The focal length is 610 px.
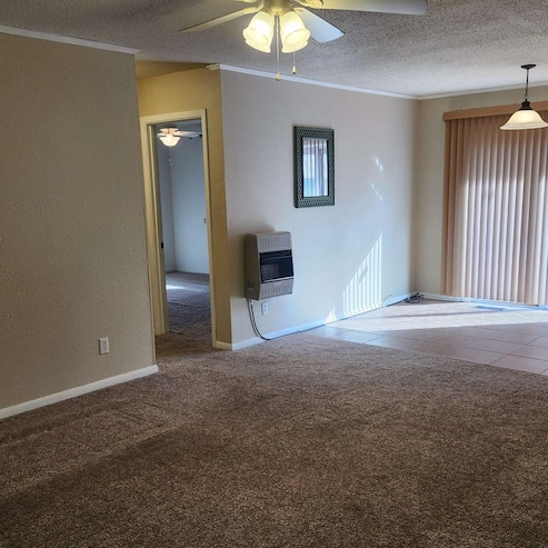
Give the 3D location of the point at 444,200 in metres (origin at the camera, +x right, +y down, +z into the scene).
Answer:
(1.97, -0.85, 7.08)

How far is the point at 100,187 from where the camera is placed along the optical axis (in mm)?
4177

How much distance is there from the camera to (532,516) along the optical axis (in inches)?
97.4

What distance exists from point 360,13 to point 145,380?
2.79 m

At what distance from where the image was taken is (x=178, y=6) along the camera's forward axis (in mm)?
3248

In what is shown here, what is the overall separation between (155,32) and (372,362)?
2.75 metres

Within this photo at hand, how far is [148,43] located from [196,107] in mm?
985

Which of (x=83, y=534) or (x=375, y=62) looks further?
(x=375, y=62)

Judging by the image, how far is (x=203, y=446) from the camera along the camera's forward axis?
10.7 ft

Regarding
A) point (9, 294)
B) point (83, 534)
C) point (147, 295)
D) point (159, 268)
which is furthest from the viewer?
point (159, 268)

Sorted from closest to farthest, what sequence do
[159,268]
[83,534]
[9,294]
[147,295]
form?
[83,534] < [9,294] < [147,295] < [159,268]

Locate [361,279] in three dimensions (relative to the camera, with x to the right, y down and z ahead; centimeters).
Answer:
(95, 6, 656)

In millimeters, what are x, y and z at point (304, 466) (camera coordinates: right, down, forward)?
(149, 952, 2988)

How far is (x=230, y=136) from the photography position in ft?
16.4

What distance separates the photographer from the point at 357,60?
15.6 feet

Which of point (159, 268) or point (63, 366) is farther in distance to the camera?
point (159, 268)

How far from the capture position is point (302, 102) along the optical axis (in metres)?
5.61

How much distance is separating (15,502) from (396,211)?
5.27 m

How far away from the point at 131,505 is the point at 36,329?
1.62 metres

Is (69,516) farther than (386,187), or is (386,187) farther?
(386,187)

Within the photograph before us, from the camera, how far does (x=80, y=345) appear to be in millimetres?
4129

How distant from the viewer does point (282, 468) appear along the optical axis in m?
2.97

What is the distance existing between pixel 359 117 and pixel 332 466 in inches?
166
